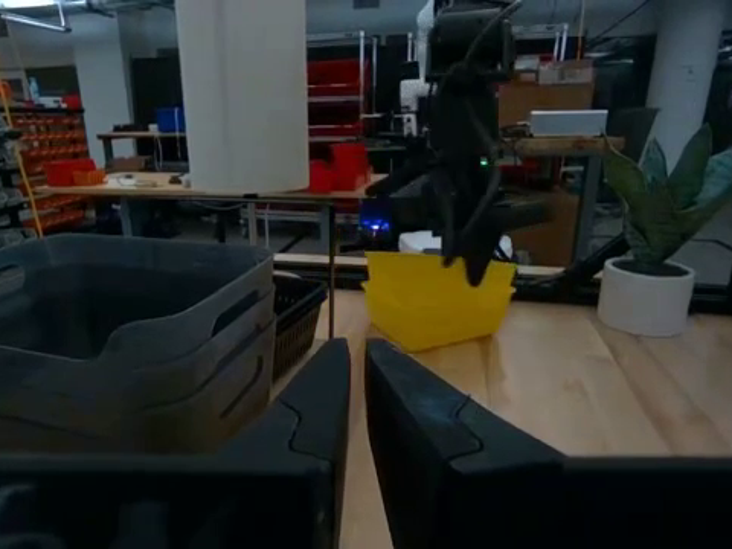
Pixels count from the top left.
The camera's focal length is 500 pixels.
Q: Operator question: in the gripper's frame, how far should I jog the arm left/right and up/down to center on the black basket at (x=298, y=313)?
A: 3.0 cm to the left and 12.4 cm down
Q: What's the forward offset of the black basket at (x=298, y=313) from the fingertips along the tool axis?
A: approximately 30.7 cm
